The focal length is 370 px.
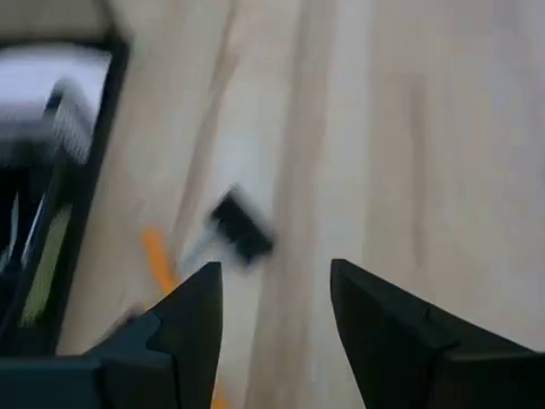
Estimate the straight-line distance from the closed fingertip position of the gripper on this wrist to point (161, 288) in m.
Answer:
0.081

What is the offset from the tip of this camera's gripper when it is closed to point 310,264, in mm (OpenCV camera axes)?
(18, 8, 66)

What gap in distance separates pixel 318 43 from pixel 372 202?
0.114 m

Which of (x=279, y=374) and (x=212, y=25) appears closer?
(x=279, y=374)

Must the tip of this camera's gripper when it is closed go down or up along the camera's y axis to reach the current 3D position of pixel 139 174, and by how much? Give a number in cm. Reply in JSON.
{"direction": "up", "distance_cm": 3.7}

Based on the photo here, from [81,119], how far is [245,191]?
0.105 m

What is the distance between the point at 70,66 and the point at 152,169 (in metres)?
0.102

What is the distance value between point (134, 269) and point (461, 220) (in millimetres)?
161

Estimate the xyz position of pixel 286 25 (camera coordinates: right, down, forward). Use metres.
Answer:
(0.009, -0.118, 0.245)

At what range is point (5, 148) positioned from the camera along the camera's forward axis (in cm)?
18.1

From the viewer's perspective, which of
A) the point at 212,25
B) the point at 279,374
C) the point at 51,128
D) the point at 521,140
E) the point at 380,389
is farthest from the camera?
the point at 212,25

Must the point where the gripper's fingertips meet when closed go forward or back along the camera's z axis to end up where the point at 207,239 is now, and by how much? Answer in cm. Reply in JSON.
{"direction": "forward", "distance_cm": 7.1}

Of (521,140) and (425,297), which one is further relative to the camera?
(521,140)

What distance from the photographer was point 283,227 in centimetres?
18.4

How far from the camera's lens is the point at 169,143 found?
0.206 m

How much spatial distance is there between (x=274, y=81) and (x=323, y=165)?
2.56 inches

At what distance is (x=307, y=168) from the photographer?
19.8cm

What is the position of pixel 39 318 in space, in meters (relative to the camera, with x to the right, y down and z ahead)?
(-0.106, 0.052, 0.156)

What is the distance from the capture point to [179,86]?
224mm

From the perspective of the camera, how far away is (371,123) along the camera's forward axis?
0.211 metres

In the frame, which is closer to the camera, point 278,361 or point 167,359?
point 167,359

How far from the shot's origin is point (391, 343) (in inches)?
2.87

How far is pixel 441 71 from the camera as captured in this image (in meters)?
0.227

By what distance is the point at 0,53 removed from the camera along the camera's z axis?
23.4cm

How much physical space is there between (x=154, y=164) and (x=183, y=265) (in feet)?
0.202

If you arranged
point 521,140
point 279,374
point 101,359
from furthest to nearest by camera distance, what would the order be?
1. point 521,140
2. point 279,374
3. point 101,359

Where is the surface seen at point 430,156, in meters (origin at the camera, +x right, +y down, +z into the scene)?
(0.083, -0.025, 0.202)
